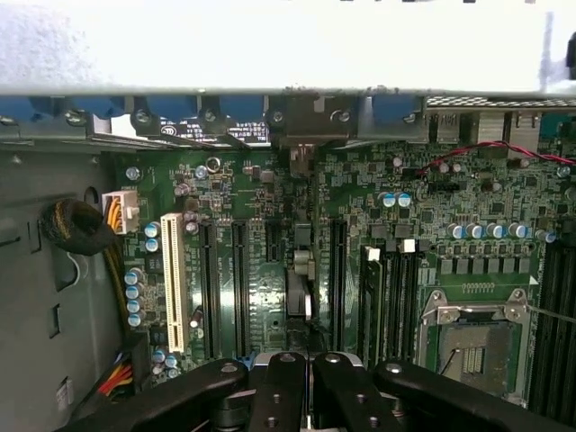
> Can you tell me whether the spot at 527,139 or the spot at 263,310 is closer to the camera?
It's the spot at 527,139.
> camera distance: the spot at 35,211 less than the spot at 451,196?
Yes.
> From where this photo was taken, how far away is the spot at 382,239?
The spot at 382,239 sits about 22.6 cm away.
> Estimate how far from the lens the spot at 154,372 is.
Maybe 22.8 cm.
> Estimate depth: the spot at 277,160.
I'd say 21.8 cm.
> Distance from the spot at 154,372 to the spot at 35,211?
12.8 cm or so.
